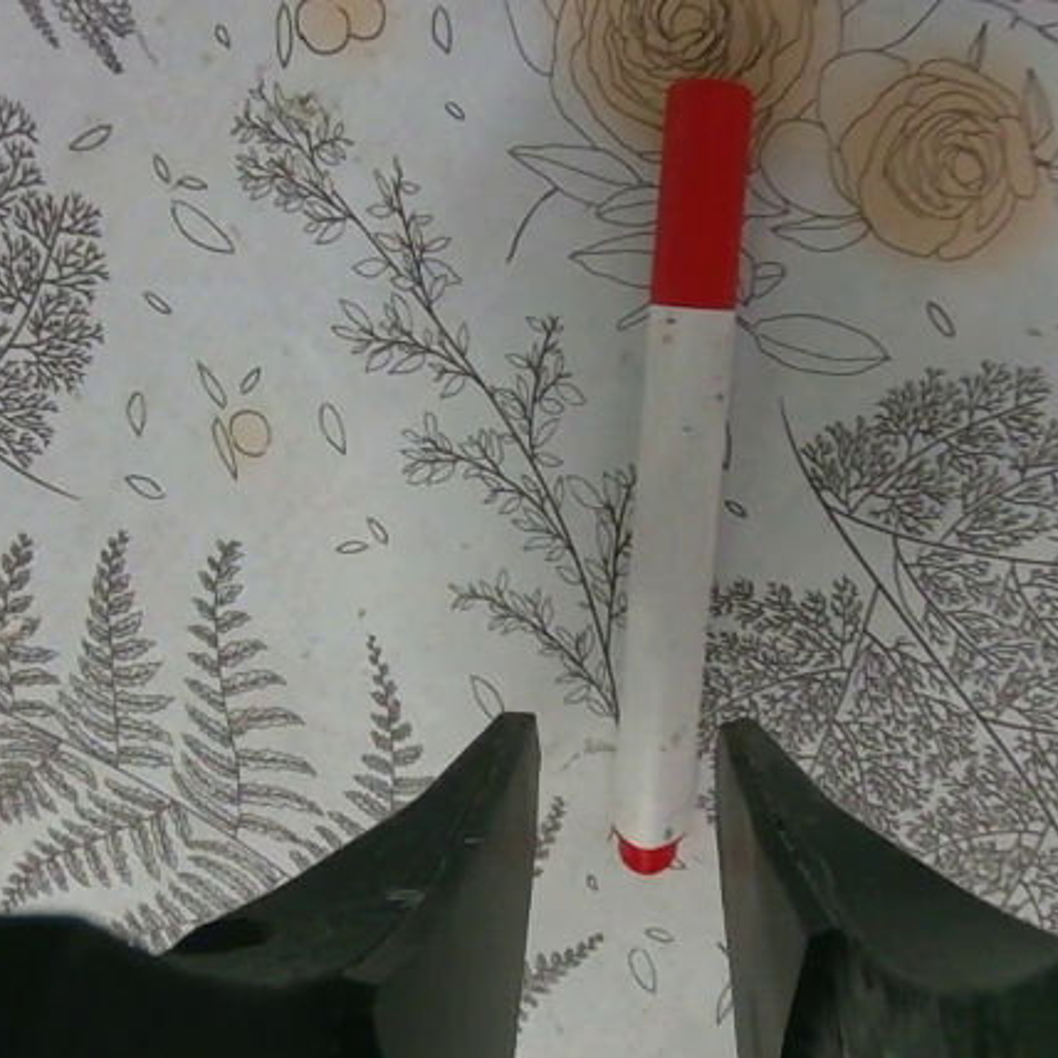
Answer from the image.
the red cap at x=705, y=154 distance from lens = 15 centimetres.
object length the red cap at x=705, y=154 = 3 centimetres.
